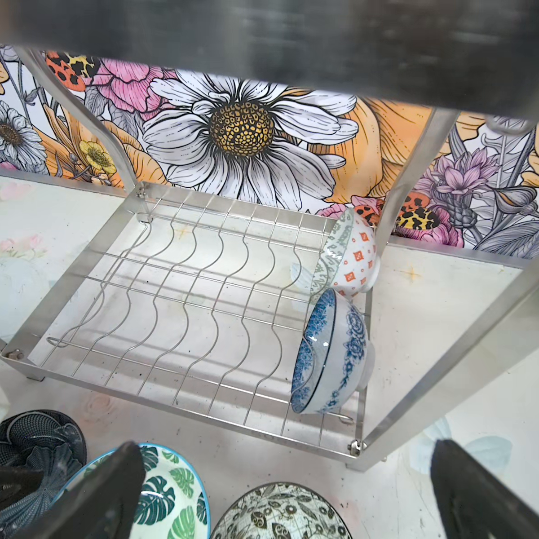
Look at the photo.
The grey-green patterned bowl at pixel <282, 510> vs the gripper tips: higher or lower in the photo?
The grey-green patterned bowl at pixel <282, 510> is lower in the photo.
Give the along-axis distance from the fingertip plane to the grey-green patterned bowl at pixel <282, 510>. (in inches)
Around 3.5 in to go.
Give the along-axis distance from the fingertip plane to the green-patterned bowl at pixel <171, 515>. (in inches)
Around 3.6 in to go.
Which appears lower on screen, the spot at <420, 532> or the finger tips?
The spot at <420, 532> is lower in the frame.
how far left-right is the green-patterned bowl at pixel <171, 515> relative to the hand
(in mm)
Roughly 100 mm to the left for the green-patterned bowl at pixel <171, 515>.
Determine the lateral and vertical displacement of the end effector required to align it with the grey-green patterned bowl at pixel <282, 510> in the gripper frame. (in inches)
Aligning the claw with the grey-green patterned bowl at pixel <282, 510> in the tool frame takes 0.1 in to the left and 7.4 in down.
